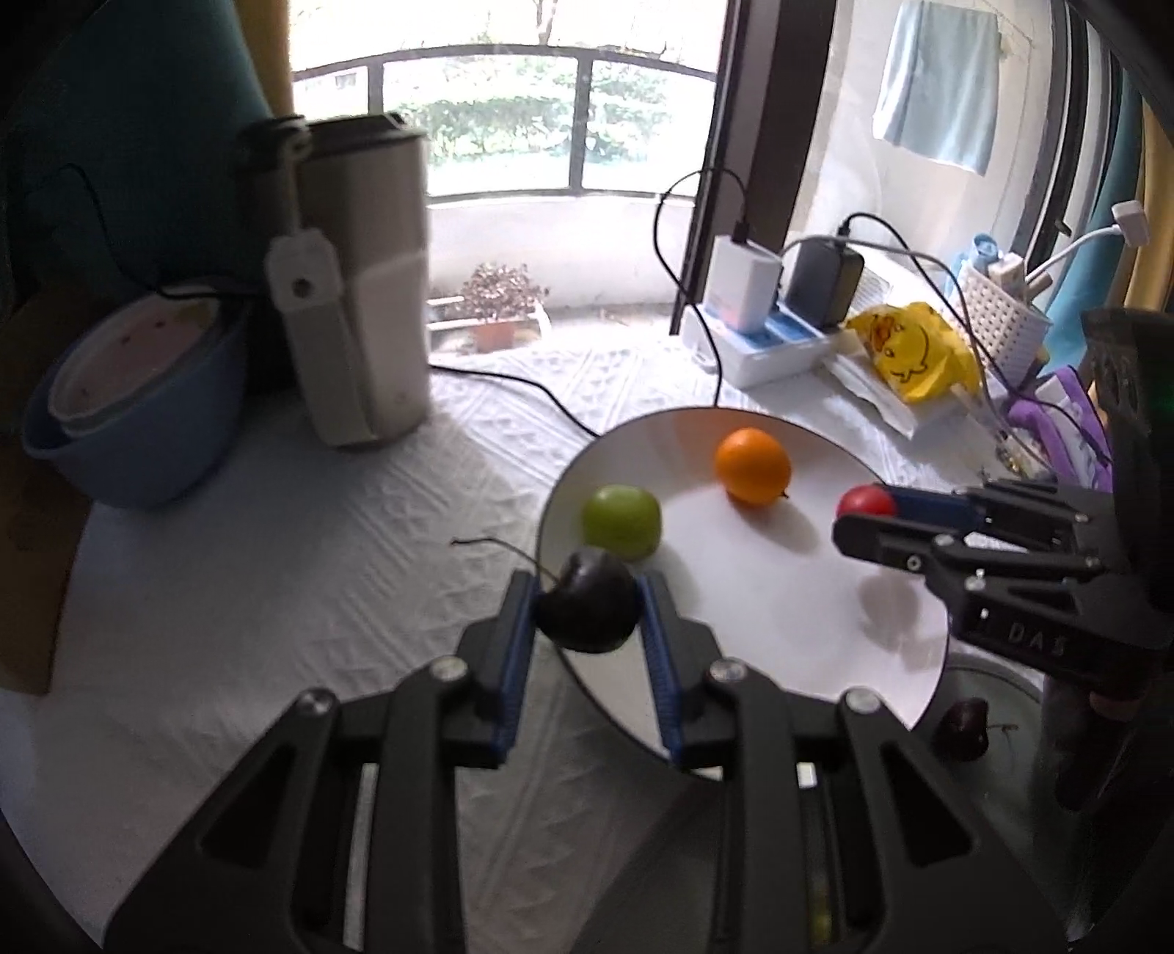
Along the image's horizontal, which way should someone push the red tomato at pixel 866,503 to move it toward the dark cherry at pixel 588,611, right or left? -> left
Starting from the middle of the photo, should the arm slide left or right to avoid the steel tumbler? -> right
Tap the red tomato at pixel 866,503 on its side farthest from the steel tumbler. Does it scoot right or left as the camera sees it? -> left
Suppose a lens blur is added that grows stronger with distance from the camera. Which of the red tomato at pixel 866,503 or the dark cherry at pixel 588,611 would be more blurred? -> the red tomato
